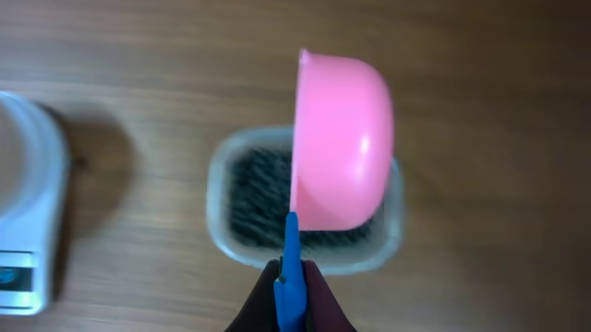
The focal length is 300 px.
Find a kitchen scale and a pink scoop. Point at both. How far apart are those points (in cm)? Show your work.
Kitchen scale: pixel (33, 151), depth ≈ 28.5 cm
Pink scoop: pixel (343, 130), depth ≈ 10.6 cm
Gap across the image ≈ 26.7 cm
Depth gap = 28.5 - 10.6 = 17.9 cm
Straight-line distance = √(gap across the image² + depth gap²) = √(26.7² + 17.9²) = 32.1 cm
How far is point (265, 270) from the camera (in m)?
0.083
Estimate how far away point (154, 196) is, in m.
0.319
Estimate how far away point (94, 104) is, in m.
0.330
